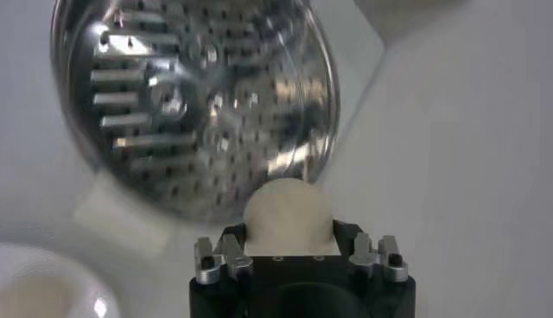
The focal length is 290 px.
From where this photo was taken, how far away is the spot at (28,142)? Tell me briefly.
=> 0.364 m, roughly.
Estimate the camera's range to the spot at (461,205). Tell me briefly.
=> 0.407 m or so.
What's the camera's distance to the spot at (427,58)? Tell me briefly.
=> Maybe 0.660 m.
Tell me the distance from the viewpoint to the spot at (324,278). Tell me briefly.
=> Somewhere near 0.146 m.
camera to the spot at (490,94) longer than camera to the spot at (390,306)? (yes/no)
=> Yes
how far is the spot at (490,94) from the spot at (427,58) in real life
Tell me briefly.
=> It's about 0.214 m.
